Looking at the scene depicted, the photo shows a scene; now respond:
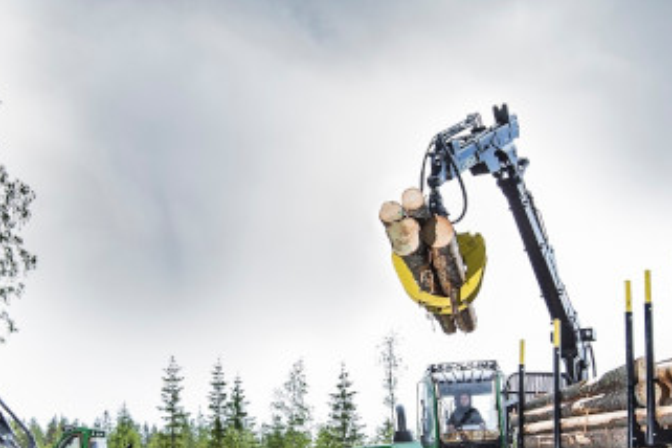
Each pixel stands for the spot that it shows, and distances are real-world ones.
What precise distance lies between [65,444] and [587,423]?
15.4 meters

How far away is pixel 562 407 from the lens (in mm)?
10573

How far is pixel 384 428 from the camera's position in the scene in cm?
5096

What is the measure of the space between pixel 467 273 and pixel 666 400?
2930 mm

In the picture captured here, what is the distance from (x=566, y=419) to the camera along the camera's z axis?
10.4 m

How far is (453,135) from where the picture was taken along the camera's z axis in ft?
38.2

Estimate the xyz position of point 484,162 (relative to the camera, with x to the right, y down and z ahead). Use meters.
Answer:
(2.12, -0.86, 11.75)

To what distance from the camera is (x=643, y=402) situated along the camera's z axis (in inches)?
338

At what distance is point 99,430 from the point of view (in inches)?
816

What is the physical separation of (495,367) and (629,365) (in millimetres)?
5016

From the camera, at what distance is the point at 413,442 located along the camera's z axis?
1367 centimetres

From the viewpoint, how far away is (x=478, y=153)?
11632 mm

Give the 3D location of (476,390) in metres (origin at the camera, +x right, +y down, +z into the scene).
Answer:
(2.28, 2.71, 12.98)

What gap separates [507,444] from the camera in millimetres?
12188

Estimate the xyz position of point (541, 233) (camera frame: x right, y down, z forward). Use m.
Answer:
(3.08, 0.16, 12.26)

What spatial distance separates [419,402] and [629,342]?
592 cm

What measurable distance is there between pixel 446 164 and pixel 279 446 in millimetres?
37475
